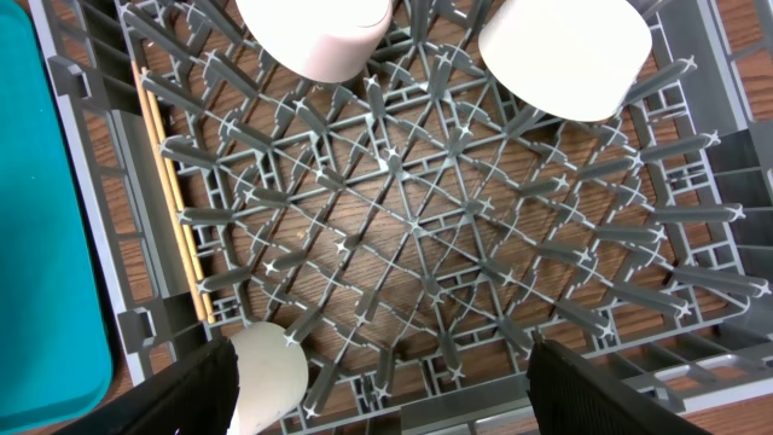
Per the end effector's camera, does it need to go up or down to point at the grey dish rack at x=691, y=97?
up
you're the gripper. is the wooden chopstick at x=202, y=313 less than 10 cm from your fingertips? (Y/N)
N
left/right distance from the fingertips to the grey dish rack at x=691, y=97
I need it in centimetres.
25.8 cm right
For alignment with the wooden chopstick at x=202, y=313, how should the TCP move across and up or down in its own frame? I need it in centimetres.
16.2 cm left, 15.2 cm down
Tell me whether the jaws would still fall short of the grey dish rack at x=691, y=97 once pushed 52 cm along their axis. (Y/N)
N
